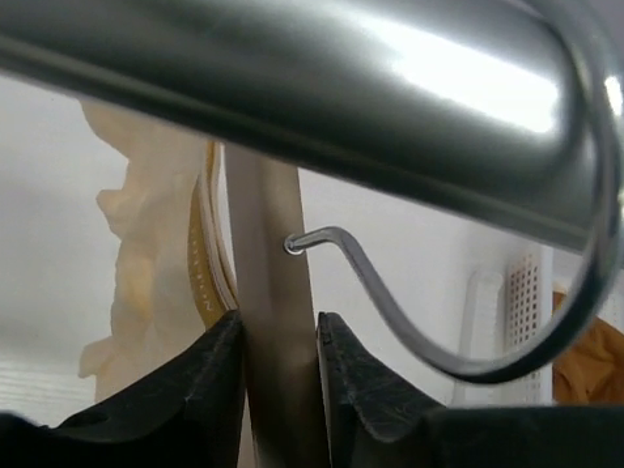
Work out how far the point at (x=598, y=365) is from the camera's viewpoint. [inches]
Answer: approximately 22.0 in
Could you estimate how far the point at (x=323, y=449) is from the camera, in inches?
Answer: approximately 4.8 in
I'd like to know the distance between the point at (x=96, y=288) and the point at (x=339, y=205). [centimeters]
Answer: approximately 26.4 cm
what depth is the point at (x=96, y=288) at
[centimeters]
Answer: approximately 45.1 cm
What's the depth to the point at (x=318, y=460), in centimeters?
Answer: approximately 12.0 cm
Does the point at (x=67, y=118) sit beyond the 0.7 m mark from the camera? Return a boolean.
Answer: false
